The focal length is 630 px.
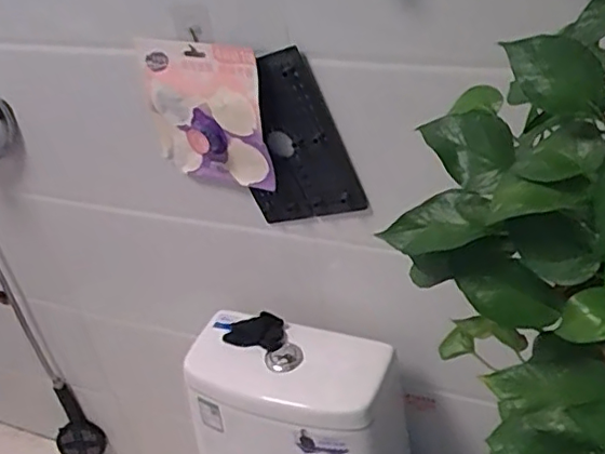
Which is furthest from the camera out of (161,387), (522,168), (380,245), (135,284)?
(161,387)

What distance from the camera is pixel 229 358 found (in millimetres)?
1061

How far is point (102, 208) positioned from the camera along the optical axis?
4.031 ft

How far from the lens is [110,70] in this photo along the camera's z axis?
1.017 m

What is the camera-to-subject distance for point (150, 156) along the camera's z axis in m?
1.101

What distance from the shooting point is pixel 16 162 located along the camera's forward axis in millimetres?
1207

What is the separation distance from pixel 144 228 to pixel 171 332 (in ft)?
0.861

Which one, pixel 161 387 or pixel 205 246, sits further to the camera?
pixel 161 387

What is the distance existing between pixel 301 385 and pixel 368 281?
0.682ft

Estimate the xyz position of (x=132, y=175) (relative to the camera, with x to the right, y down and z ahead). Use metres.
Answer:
(-0.306, -0.092, 1.154)

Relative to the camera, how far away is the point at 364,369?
99.2cm

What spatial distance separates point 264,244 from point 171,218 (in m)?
0.182

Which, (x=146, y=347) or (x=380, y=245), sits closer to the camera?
(x=380, y=245)

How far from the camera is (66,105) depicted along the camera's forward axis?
1127 mm

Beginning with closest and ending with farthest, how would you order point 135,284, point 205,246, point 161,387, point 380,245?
point 380,245
point 205,246
point 135,284
point 161,387

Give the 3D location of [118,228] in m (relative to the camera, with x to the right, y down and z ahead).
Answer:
(-0.357, 0.003, 1.243)

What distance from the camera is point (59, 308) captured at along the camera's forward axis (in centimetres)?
148.7

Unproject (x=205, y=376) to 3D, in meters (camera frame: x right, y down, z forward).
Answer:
(-0.157, 0.244, 1.041)

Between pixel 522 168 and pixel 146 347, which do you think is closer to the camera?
pixel 522 168

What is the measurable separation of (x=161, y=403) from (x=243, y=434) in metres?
0.454

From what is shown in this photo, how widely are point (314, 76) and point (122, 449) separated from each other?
4.532 feet

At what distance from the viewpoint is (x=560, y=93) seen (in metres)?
0.419

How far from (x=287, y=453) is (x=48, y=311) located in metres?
0.678
